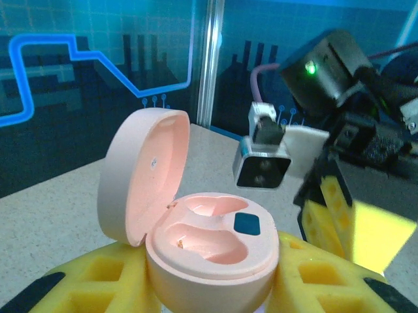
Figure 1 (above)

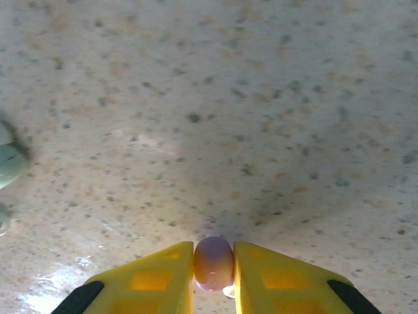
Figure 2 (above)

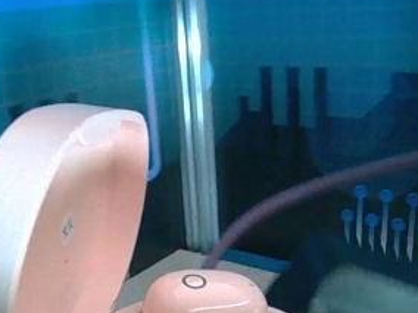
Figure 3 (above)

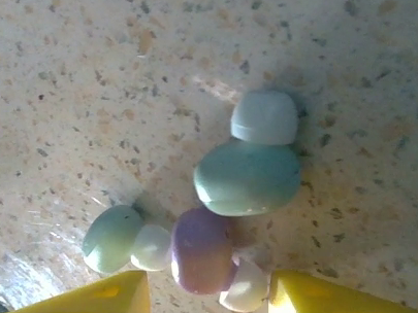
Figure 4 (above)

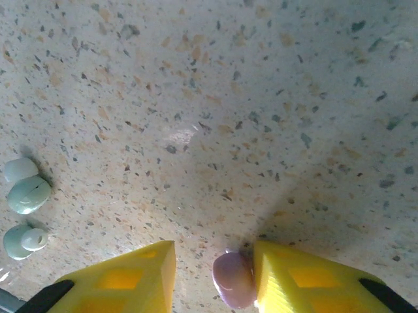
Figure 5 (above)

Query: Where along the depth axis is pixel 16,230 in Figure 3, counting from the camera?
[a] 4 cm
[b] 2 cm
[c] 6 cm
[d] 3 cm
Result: c
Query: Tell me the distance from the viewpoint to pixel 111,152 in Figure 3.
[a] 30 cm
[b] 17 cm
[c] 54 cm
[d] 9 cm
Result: d
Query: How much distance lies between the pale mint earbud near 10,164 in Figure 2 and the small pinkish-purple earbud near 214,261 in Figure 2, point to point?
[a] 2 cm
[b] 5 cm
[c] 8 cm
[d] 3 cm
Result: c
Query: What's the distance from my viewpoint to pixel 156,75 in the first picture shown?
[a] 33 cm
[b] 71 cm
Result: b
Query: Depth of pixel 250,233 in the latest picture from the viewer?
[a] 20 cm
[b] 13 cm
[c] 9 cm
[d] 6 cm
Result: c
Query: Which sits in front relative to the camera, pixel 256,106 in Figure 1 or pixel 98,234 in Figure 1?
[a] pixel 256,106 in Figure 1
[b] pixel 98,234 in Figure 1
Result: a
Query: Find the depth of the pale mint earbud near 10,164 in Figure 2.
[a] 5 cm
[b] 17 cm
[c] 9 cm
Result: c
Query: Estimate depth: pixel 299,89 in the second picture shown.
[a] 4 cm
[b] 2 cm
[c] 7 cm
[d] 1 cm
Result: c
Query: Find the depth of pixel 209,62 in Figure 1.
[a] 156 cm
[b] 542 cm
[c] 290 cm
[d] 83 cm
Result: d
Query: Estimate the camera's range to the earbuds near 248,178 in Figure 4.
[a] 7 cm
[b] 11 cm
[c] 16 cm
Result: a
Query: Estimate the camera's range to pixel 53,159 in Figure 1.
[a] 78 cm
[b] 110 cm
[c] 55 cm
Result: c
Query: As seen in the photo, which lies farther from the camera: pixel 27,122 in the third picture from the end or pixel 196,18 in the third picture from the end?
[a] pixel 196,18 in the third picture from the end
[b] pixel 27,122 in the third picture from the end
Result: a
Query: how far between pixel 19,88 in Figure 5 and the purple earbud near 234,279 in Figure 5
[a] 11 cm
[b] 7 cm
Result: a
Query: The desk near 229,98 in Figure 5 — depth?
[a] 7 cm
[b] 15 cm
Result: a
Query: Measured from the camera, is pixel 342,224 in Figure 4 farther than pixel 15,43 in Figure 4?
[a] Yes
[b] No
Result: b
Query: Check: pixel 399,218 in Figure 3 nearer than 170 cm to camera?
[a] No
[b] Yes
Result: b
